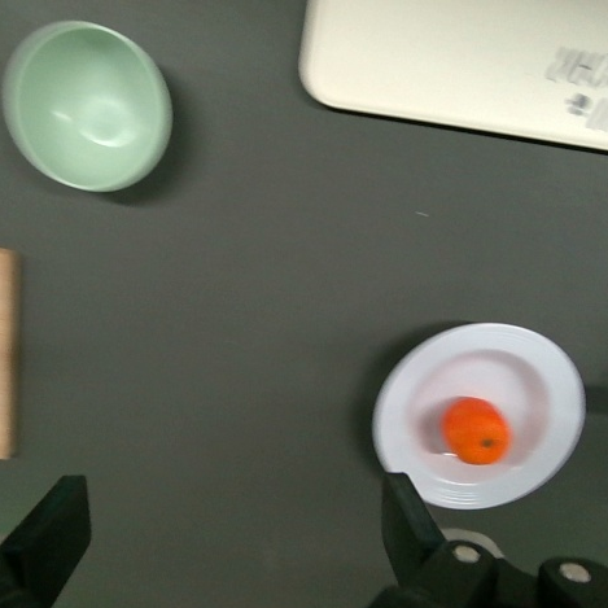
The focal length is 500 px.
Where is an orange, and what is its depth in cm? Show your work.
Pixel: (476, 431)
Endpoints: (454, 453), (497, 410)
Apparent size = √((497 − 454)² + (453 − 410)²) = 61 px
Actual size ≈ 6.5 cm
Distance = focal length × actual size ÷ apparent size = 500 × 6.5 ÷ 61 = 53.3 cm
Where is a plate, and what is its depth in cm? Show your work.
Pixel: (502, 363)
Endpoints: (375, 416), (584, 416)
Apparent size = 584 − 375 = 209 px
Actual size ≈ 22.6 cm
Distance = focal length × actual size ÷ apparent size = 500 × 22.6 ÷ 209 = 54.1 cm
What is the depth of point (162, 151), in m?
0.443
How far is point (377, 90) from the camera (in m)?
0.469
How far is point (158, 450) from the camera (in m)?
0.577
